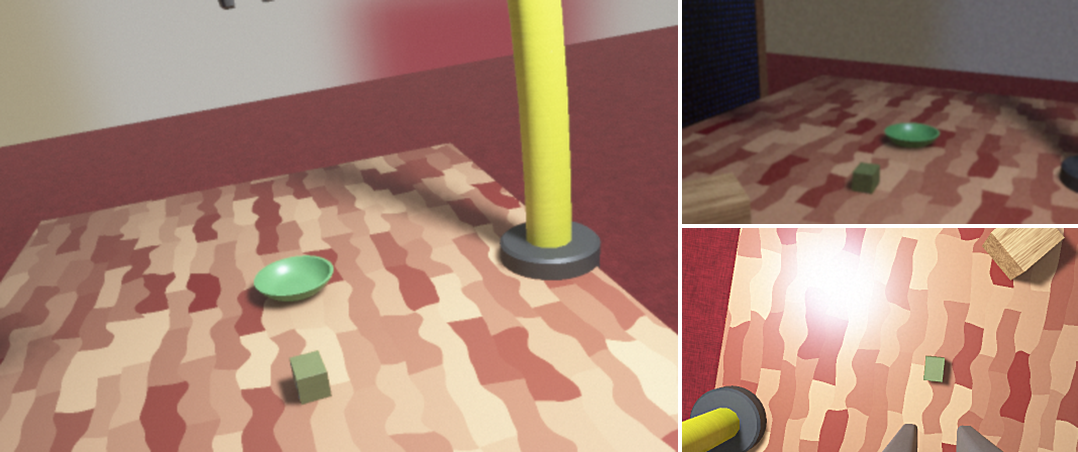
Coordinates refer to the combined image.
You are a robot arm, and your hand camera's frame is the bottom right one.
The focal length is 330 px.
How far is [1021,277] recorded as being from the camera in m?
0.405

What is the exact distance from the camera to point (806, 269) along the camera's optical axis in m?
0.439

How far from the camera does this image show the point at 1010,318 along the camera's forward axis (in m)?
0.407

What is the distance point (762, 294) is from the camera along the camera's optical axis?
447 mm

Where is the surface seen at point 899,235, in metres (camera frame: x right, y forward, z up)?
(0.027, 0.424, 0.131)

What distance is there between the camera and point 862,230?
42.9cm

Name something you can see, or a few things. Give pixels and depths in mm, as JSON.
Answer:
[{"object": "block", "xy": [933, 368], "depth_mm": 398}]

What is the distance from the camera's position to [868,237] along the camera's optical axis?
42.9 centimetres

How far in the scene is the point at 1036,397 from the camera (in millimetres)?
404

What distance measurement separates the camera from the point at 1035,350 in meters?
0.404
